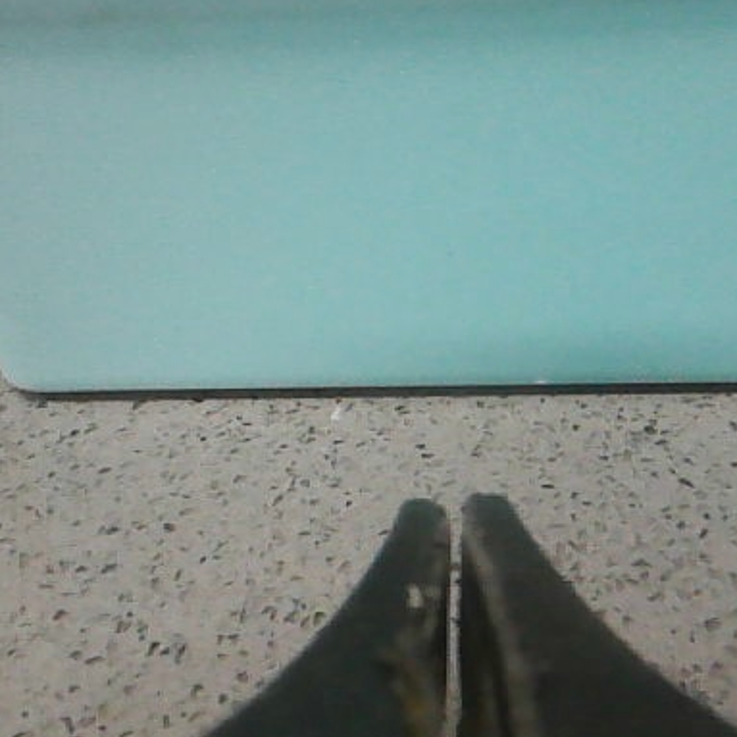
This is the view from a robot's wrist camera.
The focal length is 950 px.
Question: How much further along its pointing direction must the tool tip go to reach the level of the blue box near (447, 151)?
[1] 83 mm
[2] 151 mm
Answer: [1]

